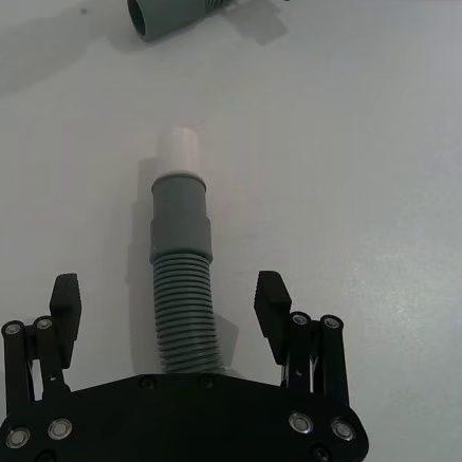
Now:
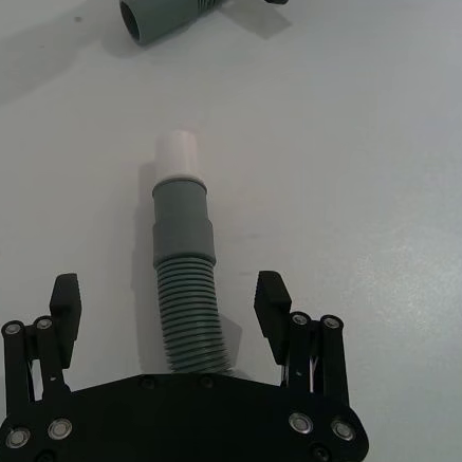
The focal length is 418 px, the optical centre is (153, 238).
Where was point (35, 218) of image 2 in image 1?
[33, 209]
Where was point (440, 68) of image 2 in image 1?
[437, 80]
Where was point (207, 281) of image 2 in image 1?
[203, 278]
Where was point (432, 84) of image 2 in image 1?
[430, 95]
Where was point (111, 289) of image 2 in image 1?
[107, 283]
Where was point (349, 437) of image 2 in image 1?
on the gripper
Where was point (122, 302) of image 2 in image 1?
[117, 297]
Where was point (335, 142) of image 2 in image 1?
[334, 147]
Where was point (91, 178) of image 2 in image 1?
[91, 171]
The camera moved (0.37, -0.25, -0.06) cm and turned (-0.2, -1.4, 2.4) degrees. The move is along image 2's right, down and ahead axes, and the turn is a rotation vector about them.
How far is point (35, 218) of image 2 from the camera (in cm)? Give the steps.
Match in image 1: (33, 209)
Lens distortion: small
Corrected for the turn = (33, 209) rotated by (0.2, 1.4, -2.4) degrees = (43, 213)
Parallax in x = 43 - 35 = 8 px, too small to triangulate
Depth by eye: about 18.5 cm
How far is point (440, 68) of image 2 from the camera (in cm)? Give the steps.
Match in image 1: (437, 80)
Lens distortion: too large to triangulate
Depth by eye: about 25.7 cm
